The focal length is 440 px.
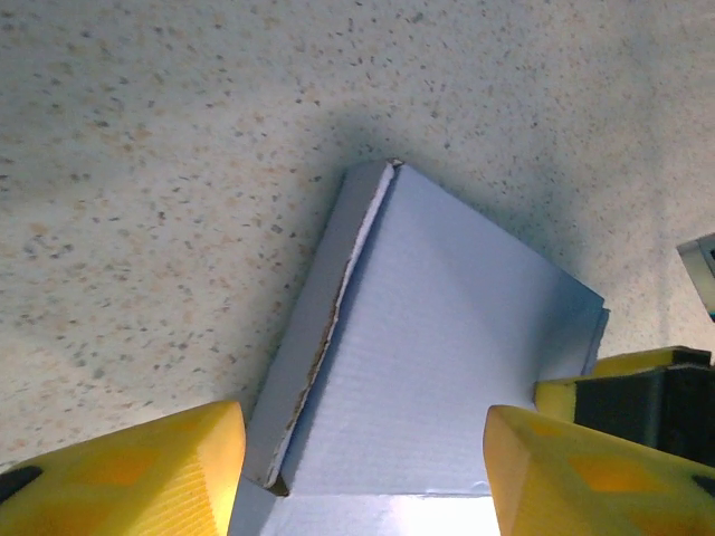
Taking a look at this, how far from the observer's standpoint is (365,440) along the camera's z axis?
0.18 m

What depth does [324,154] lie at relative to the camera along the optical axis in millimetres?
187

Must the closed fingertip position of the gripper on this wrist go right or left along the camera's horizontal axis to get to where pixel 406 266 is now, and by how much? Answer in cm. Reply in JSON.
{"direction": "right", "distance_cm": 1.9}

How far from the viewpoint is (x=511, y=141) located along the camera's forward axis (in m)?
0.25

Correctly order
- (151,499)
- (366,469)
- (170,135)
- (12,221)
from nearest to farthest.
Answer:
1. (151,499)
2. (12,221)
3. (170,135)
4. (366,469)

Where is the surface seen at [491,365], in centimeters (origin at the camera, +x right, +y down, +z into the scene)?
(6.7, 4.9, 21.8)

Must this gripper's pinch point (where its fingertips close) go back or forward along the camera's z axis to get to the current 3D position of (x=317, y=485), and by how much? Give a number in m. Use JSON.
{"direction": "forward", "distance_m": 0.071}

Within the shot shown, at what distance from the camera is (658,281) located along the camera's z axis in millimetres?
390

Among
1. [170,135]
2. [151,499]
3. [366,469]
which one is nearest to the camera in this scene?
[151,499]

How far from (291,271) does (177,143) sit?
67 millimetres

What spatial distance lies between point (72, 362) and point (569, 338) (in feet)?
0.83

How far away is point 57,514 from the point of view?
0.192 ft

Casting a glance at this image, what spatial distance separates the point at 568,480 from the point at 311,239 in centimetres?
14.5

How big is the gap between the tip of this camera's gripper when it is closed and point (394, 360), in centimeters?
8.9

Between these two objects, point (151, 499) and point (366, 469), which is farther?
point (366, 469)

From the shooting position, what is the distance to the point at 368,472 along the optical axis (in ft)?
0.59

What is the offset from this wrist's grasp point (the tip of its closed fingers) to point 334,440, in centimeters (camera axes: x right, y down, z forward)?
(-1.0, 3.3, 7.4)

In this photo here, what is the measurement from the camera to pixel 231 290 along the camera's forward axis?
0.17 m

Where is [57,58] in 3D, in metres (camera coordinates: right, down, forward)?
(-0.092, -0.064, 0.132)

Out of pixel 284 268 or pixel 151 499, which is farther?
pixel 284 268

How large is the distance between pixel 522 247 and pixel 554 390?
0.260 ft

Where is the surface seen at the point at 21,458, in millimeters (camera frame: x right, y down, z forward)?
(-112, 64, 143)

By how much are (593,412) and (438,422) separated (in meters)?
0.08

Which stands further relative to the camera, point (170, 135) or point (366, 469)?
point (366, 469)

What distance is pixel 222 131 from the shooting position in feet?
0.53

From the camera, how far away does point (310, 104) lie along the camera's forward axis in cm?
18.0
